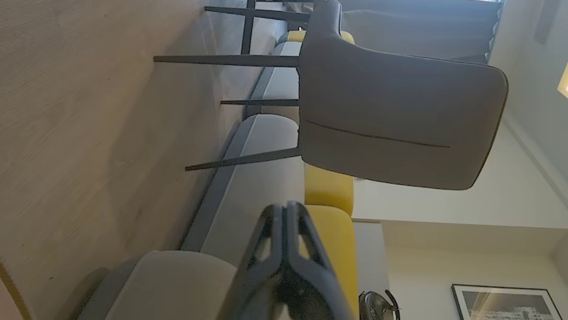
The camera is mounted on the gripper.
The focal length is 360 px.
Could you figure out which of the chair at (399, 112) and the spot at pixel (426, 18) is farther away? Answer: The spot at pixel (426, 18).
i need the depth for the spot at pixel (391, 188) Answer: Roughly 2.94 m.
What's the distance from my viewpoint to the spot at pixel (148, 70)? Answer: Roughly 1.01 m.
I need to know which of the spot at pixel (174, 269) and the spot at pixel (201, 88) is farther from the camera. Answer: The spot at pixel (201, 88).
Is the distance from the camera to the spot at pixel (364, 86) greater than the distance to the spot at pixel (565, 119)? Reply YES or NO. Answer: NO.
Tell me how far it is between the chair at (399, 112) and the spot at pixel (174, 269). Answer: Roughly 0.69 m.
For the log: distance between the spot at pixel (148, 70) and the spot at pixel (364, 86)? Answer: Roughly 0.60 m.
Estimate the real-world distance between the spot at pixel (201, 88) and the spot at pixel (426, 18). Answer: Roughly 3.02 m.
